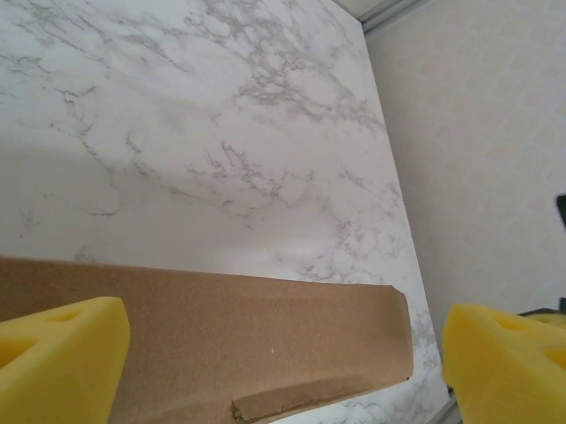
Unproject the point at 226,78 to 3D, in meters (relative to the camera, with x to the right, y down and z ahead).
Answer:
(-0.061, -0.144, 0.412)

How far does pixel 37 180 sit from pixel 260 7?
376 millimetres

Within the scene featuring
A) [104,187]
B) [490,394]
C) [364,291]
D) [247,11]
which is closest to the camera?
[490,394]

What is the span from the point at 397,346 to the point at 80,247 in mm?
211

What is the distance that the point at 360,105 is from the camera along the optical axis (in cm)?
65.8

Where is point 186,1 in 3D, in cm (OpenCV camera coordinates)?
(-10.1, -22.1, 39.6)

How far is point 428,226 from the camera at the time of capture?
71.8cm

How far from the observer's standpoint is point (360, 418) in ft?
1.448

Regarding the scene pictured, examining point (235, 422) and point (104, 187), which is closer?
point (235, 422)

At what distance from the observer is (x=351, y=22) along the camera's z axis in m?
0.722

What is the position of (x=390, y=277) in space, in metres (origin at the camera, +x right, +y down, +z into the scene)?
(0.162, 0.098, 0.581)

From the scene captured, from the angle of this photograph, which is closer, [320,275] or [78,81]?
[78,81]

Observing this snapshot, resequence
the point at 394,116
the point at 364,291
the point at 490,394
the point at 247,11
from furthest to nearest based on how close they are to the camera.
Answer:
1. the point at 394,116
2. the point at 247,11
3. the point at 364,291
4. the point at 490,394

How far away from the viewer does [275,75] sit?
48.4 cm

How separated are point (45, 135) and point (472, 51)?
696 millimetres

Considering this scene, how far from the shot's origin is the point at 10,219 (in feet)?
0.764

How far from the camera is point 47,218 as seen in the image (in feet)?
0.815

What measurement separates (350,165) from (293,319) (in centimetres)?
44.2

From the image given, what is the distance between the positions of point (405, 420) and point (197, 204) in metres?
0.406

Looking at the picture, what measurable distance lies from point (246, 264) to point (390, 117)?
20.41 inches

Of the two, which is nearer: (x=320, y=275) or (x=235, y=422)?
(x=235, y=422)

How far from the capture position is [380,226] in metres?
0.598

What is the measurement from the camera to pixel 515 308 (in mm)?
625
